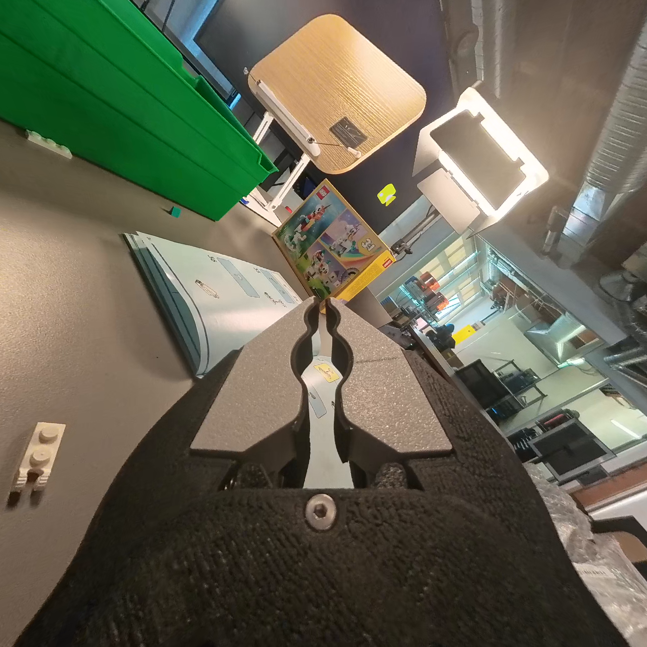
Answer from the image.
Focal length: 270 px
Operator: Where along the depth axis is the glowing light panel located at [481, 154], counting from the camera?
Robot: Maybe 0.463m.
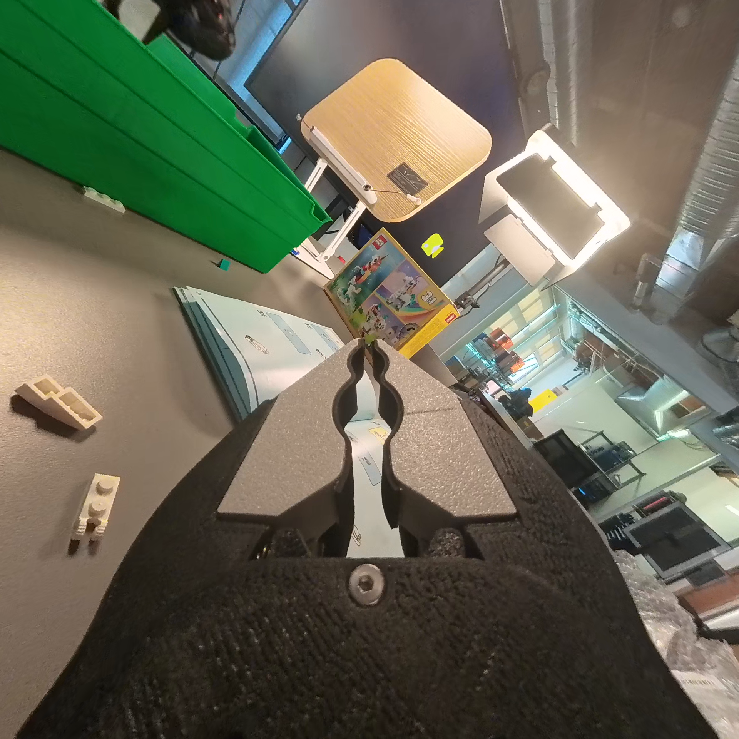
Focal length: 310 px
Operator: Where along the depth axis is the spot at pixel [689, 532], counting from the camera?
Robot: Maybe 1.457m.
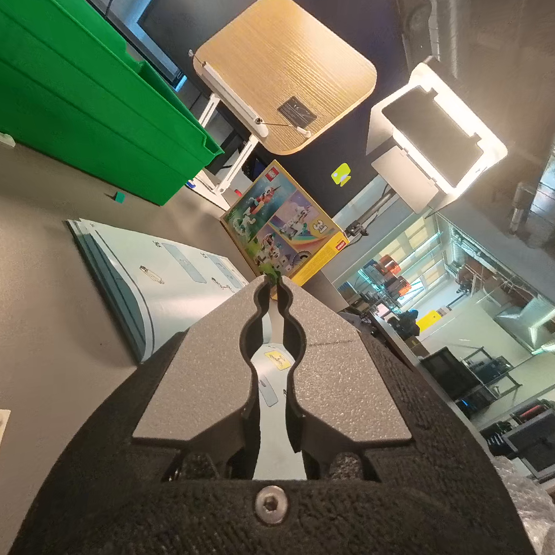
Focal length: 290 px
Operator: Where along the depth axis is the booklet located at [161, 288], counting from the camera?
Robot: Maybe 0.201m.
